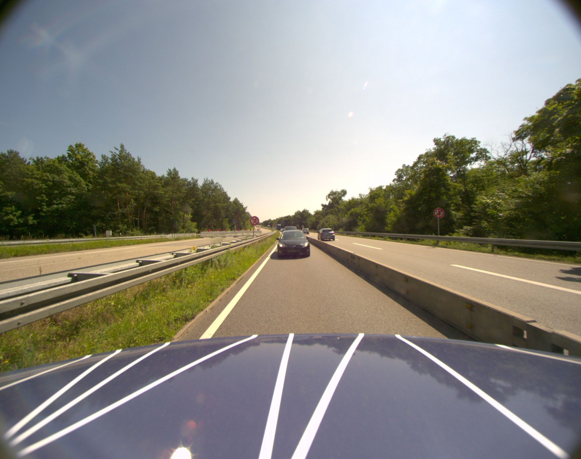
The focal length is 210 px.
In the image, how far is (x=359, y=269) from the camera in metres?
7.03

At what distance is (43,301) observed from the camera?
2764mm

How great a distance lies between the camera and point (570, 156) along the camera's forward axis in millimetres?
9881

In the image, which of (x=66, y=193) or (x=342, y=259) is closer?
(x=342, y=259)

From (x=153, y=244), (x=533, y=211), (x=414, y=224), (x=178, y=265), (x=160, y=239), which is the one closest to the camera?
(x=178, y=265)

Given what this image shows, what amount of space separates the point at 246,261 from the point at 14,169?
144 feet

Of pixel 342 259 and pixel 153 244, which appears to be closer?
pixel 342 259

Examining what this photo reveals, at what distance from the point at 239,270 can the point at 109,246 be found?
15719 millimetres

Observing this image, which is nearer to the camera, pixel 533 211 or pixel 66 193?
pixel 533 211

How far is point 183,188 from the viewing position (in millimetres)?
46062

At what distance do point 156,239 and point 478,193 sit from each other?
137 ft

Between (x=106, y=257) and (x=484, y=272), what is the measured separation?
55.3 ft

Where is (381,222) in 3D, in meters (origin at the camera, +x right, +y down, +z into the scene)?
(15.33, -1.25, 34.73)

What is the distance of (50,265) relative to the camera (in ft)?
27.8

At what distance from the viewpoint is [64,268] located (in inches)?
308

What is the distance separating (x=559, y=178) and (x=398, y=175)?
38.4 meters

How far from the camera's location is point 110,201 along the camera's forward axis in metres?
38.3

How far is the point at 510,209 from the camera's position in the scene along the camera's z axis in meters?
13.1

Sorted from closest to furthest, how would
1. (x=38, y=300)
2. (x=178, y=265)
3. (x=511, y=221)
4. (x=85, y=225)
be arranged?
(x=38, y=300) → (x=178, y=265) → (x=511, y=221) → (x=85, y=225)

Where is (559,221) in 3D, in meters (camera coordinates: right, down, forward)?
(14.19, -0.42, 10.80)

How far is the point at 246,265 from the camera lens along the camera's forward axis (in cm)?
843

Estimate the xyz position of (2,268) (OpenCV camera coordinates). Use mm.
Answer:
(-11381, 1547, 8241)

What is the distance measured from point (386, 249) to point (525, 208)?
765cm
